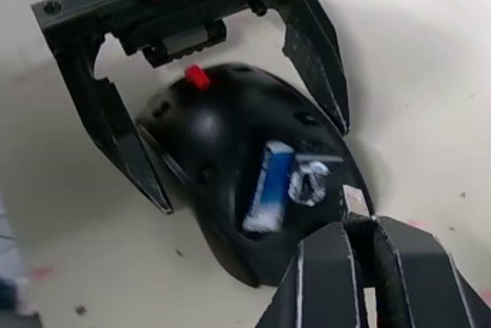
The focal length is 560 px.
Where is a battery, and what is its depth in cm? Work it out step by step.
Location: (269, 186)
Opposite edges: (260, 232), (285, 144)
Size in pixels = sqrt((285 - 260)^2 + (232 - 144)^2) = 91 px
Actual size: about 3.2 cm
Depth = focal length * actual size / size in pixels = 560 * 3.2 / 91 = 19.7 cm
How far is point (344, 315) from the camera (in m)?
0.068
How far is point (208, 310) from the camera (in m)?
0.177
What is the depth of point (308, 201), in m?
0.184
